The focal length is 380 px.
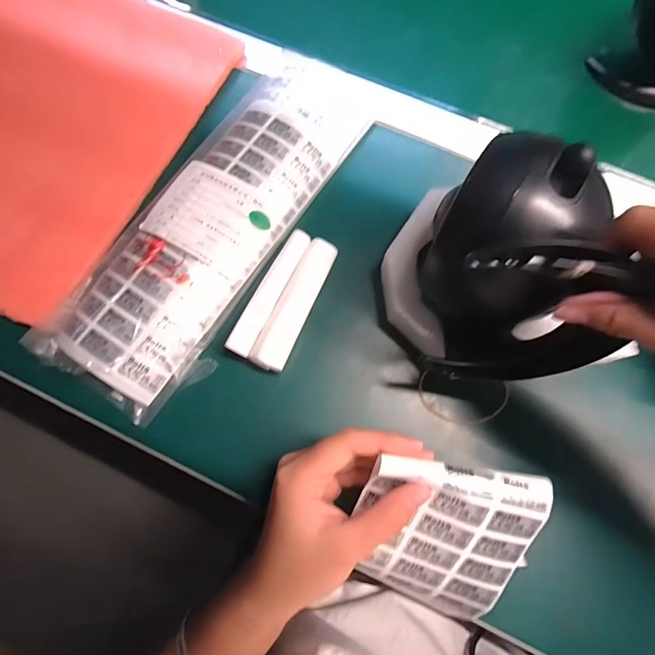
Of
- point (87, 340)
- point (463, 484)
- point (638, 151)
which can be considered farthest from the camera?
point (638, 151)

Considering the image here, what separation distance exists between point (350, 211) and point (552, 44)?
27.06 inches

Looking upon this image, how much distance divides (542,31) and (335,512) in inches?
35.42

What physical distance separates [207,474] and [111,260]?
0.188m

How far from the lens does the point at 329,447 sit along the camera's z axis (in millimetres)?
209

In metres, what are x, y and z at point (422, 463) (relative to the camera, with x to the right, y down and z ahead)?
(0.053, 0.075, 0.209)

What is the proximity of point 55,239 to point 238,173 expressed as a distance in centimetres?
17.6

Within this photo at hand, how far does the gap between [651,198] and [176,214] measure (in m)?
0.430

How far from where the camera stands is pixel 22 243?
319mm

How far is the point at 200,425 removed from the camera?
0.928ft

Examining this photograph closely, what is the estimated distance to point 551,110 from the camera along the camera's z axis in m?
0.751

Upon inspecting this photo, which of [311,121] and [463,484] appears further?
[311,121]

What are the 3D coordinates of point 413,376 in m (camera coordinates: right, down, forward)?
(0.068, 0.039, 0.296)

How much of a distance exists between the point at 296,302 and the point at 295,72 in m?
0.226

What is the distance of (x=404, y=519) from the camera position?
20.6 centimetres

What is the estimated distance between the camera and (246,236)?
11.86 inches

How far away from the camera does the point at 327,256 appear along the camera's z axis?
299mm

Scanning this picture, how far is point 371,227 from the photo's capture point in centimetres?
32.1

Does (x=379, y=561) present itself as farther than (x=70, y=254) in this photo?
No

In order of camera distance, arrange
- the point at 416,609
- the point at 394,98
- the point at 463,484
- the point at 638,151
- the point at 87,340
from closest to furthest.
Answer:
the point at 463,484
the point at 87,340
the point at 416,609
the point at 394,98
the point at 638,151

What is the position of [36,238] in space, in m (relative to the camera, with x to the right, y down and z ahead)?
(-0.251, -0.077, 0.325)

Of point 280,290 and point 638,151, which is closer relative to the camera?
point 280,290

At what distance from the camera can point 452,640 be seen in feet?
0.993
